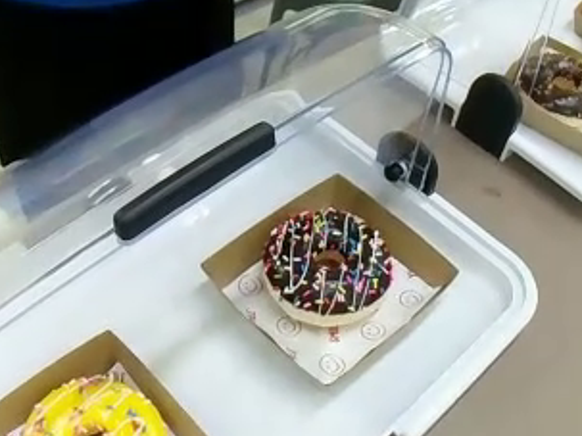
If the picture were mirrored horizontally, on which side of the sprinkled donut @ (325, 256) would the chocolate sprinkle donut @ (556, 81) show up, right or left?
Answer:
left
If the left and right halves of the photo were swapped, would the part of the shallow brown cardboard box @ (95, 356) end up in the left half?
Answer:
no
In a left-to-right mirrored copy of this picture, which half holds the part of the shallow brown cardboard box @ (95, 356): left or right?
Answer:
right
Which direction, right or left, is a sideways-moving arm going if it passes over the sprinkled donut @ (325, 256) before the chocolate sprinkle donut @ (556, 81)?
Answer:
right
